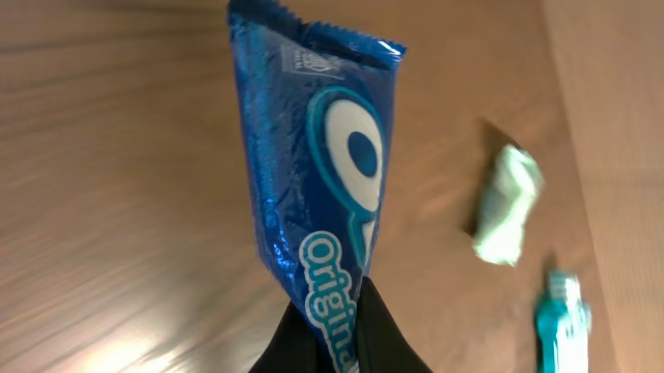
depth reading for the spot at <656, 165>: 384mm
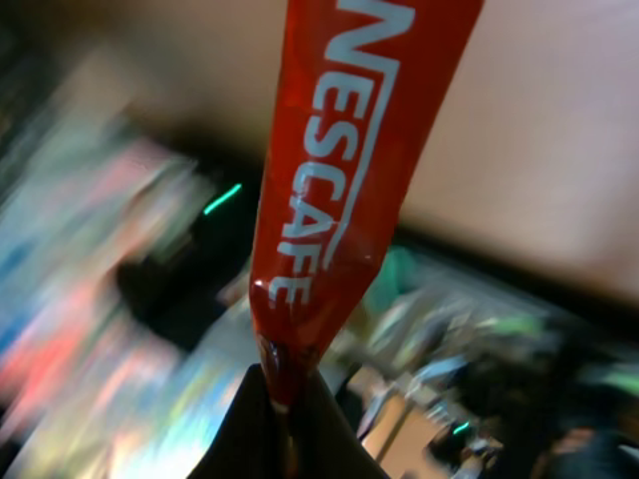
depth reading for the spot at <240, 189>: 346mm
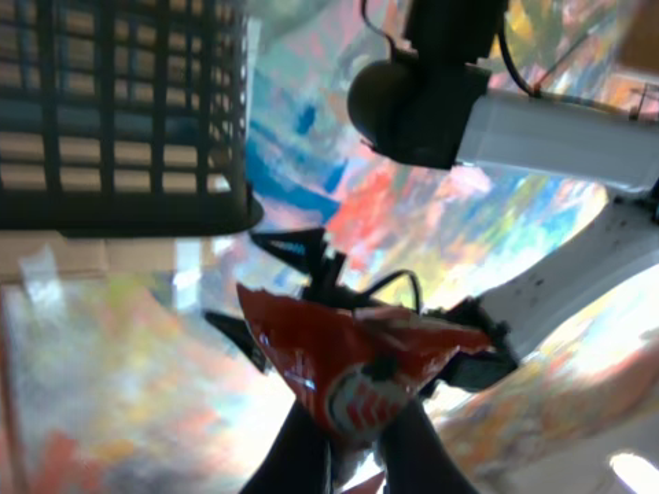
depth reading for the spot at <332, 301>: 401mm
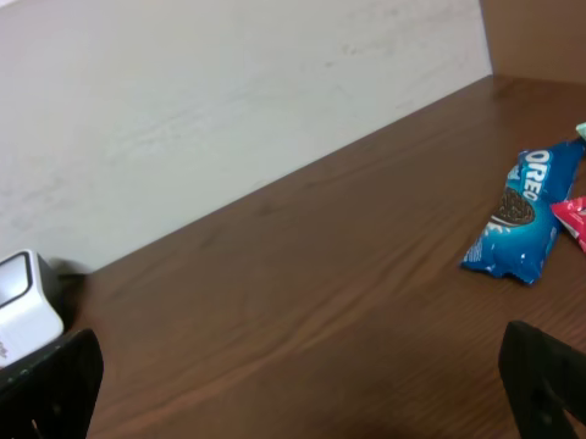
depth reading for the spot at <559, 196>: 337mm
